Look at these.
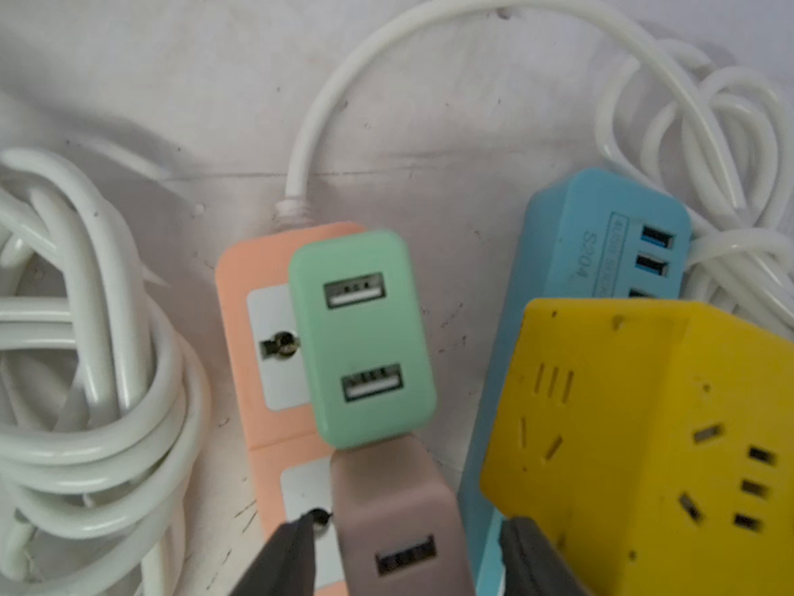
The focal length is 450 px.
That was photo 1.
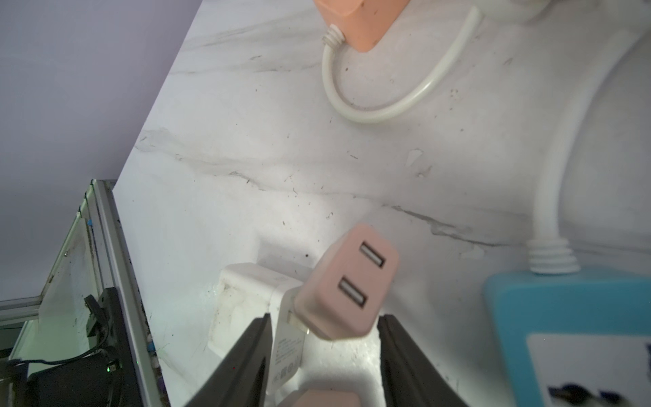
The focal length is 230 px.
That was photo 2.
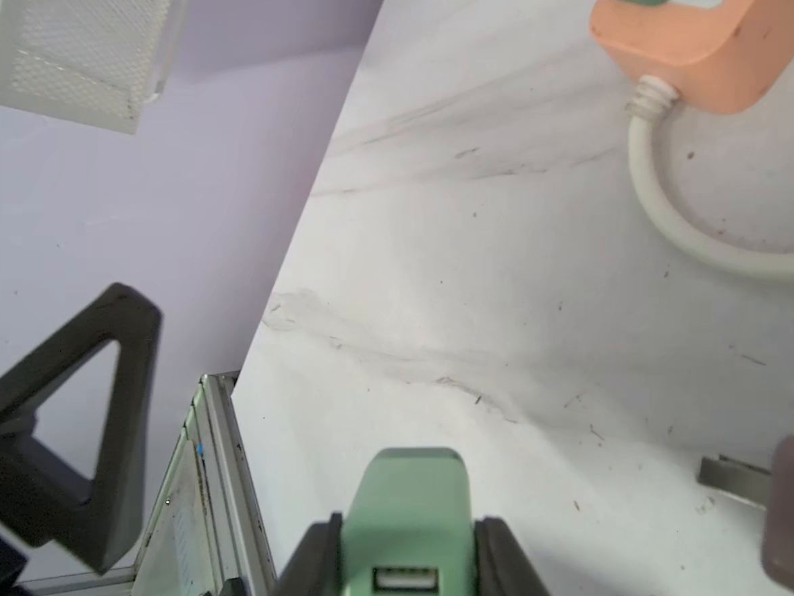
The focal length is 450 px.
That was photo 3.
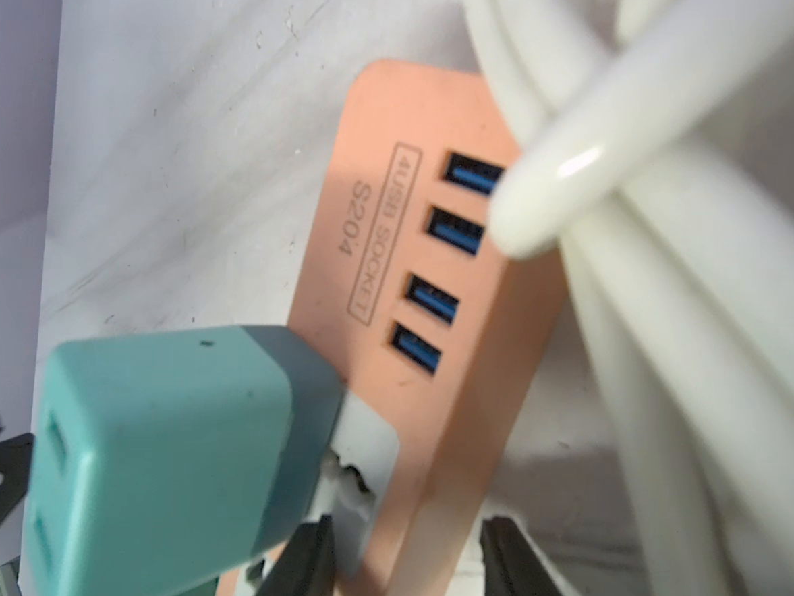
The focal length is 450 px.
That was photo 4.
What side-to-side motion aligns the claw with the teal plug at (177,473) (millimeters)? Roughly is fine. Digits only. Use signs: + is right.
-36
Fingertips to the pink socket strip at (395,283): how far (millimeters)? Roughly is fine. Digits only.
52
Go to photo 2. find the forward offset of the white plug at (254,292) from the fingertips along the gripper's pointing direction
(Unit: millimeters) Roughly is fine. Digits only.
36
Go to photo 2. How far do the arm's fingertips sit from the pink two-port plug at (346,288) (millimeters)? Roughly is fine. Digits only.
22
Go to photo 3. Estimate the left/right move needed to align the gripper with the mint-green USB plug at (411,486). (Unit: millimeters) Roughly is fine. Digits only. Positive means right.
+1
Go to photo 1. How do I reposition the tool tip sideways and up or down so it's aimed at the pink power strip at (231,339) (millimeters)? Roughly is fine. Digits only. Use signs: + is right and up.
-51, +16
